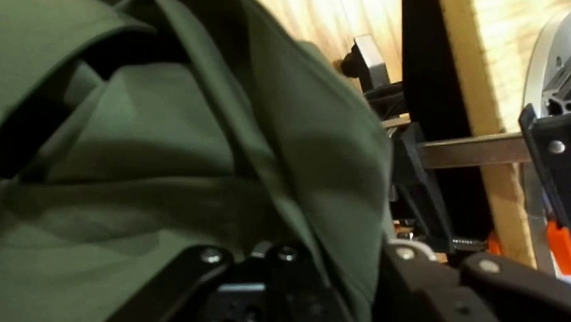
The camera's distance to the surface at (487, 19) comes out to 30 centimeters.
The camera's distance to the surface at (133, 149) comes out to 13 centimeters.
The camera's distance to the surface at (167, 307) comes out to 10 centimeters.
